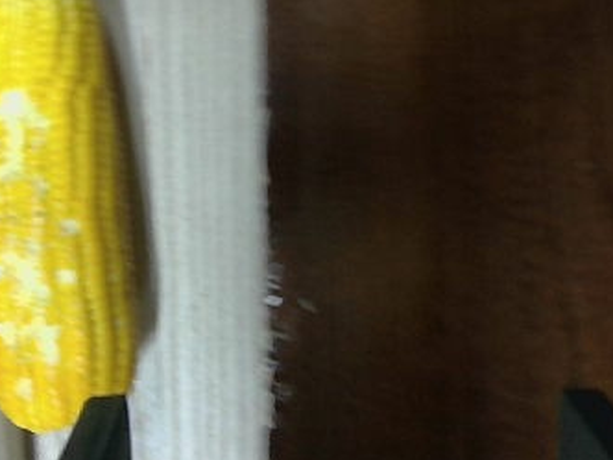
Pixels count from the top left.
vertical error from the tool axis to the corn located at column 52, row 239, wrist view: up: 6 millimetres
L/R of the corn w.r.t. gripper: left
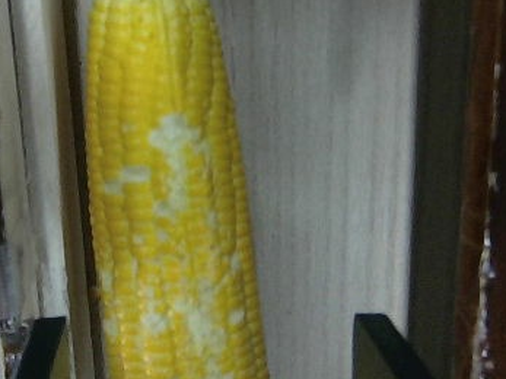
vertical error from the tool axis to the corn, wrist view: up: 25 millimetres
